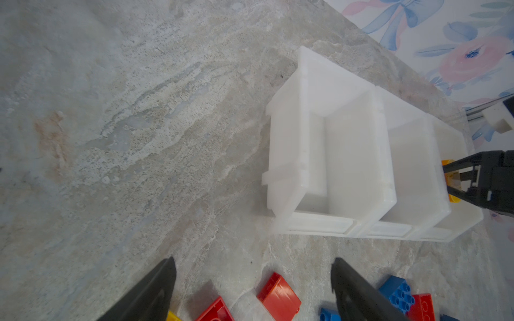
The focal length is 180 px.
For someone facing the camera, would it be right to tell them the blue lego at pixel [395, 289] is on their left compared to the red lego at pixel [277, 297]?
Yes
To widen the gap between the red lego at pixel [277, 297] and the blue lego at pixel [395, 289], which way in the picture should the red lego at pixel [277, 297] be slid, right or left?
Left
